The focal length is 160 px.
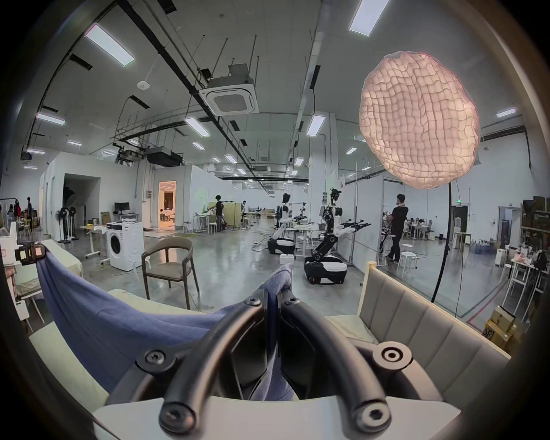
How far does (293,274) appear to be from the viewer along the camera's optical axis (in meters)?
2.893

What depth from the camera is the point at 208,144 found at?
6927 millimetres

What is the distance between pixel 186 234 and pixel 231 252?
307.9 centimetres

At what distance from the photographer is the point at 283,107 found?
543.0 centimetres

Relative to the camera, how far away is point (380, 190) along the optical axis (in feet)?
7.357

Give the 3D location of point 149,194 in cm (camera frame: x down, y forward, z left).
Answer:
(-127.3, 643.8, 621.5)

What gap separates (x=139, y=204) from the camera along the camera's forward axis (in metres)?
5.908

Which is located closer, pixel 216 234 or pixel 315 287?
pixel 315 287

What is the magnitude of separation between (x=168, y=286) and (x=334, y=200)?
291.6 cm

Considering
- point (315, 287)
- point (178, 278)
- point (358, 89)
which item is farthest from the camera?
point (358, 89)

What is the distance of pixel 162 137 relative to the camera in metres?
5.763

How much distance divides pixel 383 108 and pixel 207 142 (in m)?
7.903

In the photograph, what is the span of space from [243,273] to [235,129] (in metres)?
6.851

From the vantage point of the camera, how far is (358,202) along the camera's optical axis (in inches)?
120.40

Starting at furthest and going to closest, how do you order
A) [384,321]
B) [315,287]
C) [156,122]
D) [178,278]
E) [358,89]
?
[156,122]
[358,89]
[315,287]
[178,278]
[384,321]

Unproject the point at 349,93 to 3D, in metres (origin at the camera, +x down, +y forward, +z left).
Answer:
(-4.185, 3.932, -2.449)

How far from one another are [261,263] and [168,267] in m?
2.138

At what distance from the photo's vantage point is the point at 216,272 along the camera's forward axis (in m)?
2.834

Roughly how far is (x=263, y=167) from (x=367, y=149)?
5.465 metres

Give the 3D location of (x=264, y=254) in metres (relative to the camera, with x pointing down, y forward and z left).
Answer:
(0.881, 4.171, 0.275)

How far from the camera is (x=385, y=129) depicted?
31.07 inches

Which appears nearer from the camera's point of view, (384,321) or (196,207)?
(384,321)

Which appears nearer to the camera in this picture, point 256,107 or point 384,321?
point 384,321
